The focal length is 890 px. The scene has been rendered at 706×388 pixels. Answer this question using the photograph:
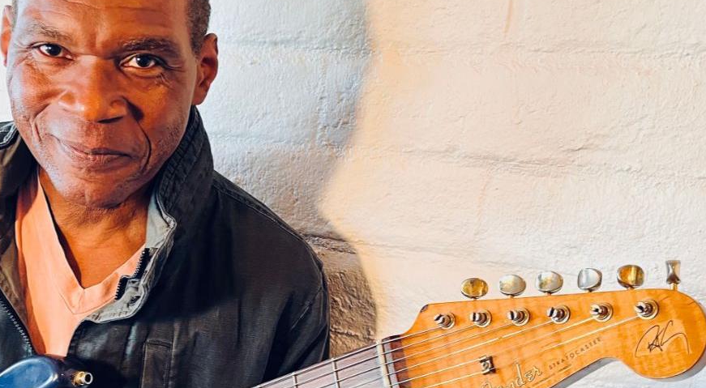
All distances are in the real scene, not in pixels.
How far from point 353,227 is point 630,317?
46 centimetres

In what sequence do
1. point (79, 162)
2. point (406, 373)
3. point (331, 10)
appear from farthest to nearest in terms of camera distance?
1. point (331, 10)
2. point (79, 162)
3. point (406, 373)

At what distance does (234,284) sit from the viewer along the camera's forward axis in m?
0.99

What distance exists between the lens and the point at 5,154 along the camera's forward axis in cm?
99

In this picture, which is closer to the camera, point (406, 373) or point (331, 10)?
point (406, 373)

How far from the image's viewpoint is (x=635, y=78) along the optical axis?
90 centimetres

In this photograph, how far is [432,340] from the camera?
74cm

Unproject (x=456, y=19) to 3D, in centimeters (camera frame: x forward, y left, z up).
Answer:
(97, -11, 19)

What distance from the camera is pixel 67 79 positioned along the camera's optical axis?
2.82 ft

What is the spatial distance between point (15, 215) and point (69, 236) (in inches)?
3.0

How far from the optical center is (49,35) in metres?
0.85

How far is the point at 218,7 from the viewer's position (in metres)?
1.13

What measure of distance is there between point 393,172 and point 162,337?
12.8 inches

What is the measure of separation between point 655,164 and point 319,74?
39 centimetres

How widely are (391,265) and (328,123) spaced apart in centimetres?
19

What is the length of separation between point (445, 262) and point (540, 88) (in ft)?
0.72

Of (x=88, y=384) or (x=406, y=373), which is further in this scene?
(x=88, y=384)

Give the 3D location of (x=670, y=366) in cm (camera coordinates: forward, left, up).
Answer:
(65, -23, -12)

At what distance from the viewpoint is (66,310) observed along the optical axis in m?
0.97

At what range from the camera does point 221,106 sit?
1.16 meters

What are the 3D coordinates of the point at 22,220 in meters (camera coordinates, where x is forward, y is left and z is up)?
(1.02, 0.39, -0.03)

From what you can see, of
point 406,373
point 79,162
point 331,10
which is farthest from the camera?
point 331,10
